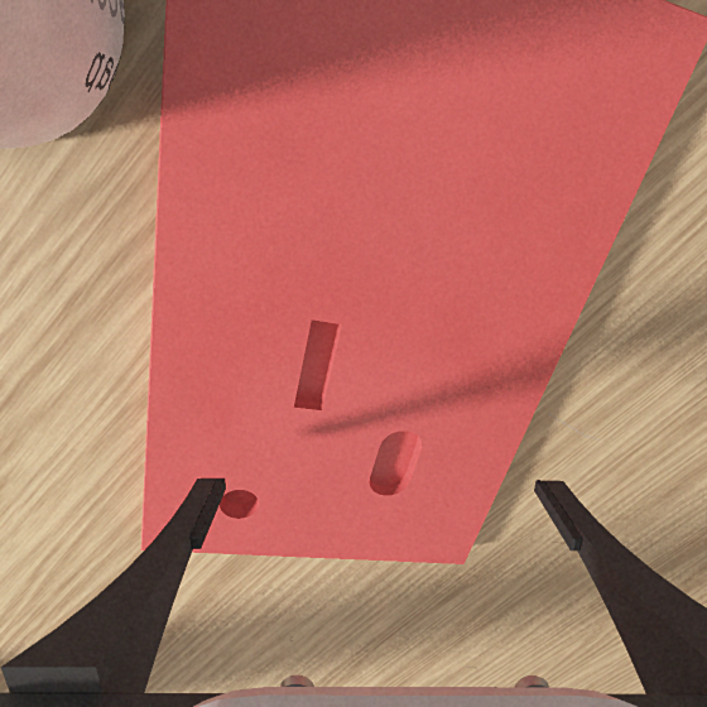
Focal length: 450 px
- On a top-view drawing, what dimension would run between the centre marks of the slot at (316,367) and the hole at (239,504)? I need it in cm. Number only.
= 6.1
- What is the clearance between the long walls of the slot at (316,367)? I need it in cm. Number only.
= 0.9
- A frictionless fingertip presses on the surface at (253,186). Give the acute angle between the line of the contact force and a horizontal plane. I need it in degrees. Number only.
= 90
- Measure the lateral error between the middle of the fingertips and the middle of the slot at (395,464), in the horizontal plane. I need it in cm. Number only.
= 1.6
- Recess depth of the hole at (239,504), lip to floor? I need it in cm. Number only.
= 0.7
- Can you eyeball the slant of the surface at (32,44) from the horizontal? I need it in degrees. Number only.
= 90
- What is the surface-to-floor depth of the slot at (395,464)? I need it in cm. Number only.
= 0.5
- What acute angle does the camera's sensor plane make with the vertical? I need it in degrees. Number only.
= 63
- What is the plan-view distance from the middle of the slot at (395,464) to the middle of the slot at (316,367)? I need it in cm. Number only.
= 4.9
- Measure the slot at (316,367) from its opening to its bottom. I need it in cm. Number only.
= 0.6
